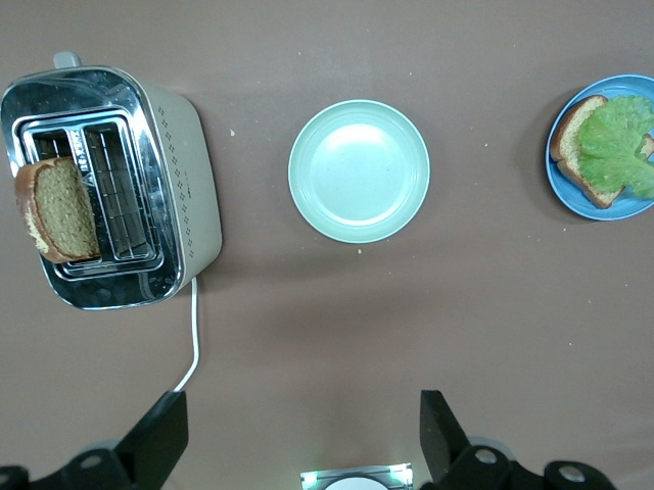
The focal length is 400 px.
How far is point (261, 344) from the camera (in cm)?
63.8
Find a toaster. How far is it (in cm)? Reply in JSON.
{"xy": [133, 137], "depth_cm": 39.1}
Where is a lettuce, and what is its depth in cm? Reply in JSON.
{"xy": [614, 163], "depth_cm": 52.7}
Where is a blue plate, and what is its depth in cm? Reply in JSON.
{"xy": [625, 206], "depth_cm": 57.3}
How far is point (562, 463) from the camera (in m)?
0.10
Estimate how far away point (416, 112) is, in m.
0.56
